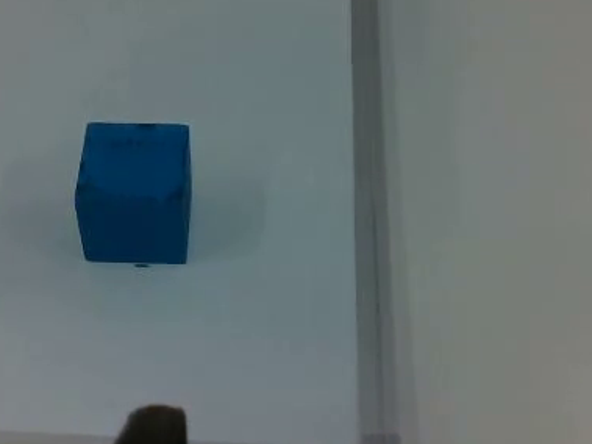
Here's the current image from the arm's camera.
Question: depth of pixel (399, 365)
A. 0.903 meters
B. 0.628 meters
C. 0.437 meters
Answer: C

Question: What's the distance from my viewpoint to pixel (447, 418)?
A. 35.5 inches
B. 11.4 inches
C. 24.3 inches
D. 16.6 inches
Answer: D

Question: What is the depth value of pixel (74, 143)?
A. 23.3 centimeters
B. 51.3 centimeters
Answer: B

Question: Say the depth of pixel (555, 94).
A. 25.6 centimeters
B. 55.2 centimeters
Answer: B

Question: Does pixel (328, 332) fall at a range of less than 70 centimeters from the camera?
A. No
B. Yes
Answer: B

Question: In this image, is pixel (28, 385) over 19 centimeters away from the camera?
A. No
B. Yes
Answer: B

